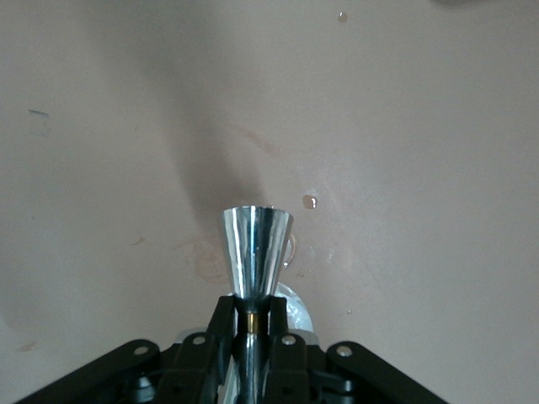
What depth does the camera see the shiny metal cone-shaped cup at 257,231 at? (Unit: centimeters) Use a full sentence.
The shiny metal cone-shaped cup at 257,231 is at a depth of 14.9 cm.
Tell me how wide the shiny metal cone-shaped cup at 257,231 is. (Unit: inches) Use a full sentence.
The width of the shiny metal cone-shaped cup at 257,231 is 1.0 in.
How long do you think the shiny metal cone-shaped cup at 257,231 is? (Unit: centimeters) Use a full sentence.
The object referred to as the shiny metal cone-shaped cup at 257,231 is roughly 4.6 cm long.
